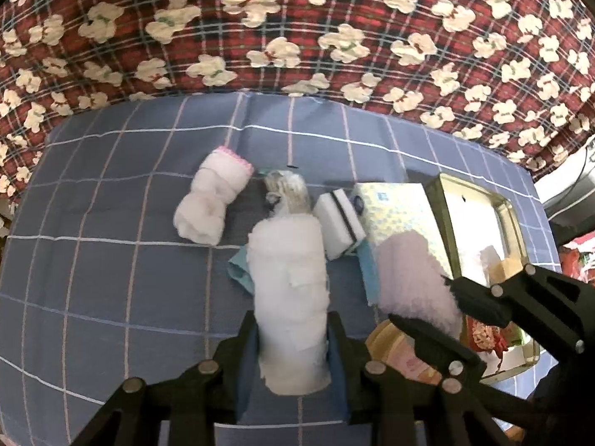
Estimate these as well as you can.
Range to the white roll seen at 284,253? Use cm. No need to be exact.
~10 centimetres
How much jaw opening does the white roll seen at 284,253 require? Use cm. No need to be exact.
~3 centimetres
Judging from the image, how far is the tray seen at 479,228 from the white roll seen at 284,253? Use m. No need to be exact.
~0.39 metres
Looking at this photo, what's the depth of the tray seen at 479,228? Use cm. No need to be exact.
~34 centimetres
